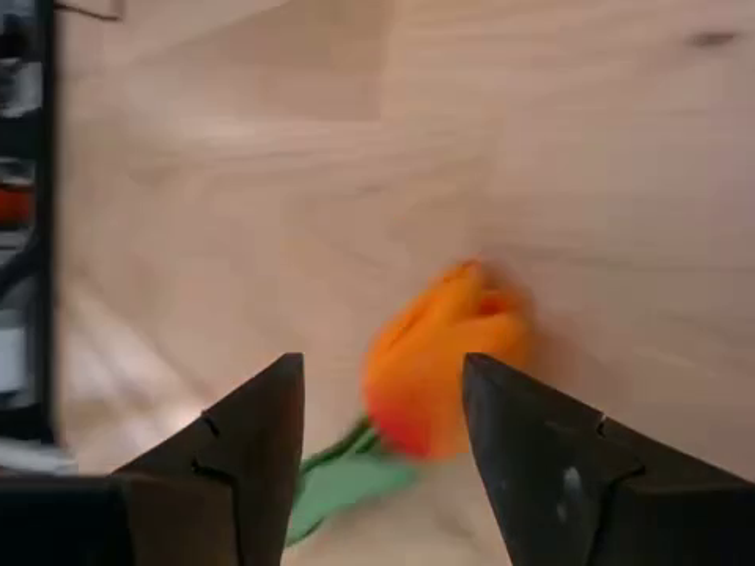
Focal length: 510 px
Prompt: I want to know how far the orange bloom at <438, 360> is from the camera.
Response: About 117 mm

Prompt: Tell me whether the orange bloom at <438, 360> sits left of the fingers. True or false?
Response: False

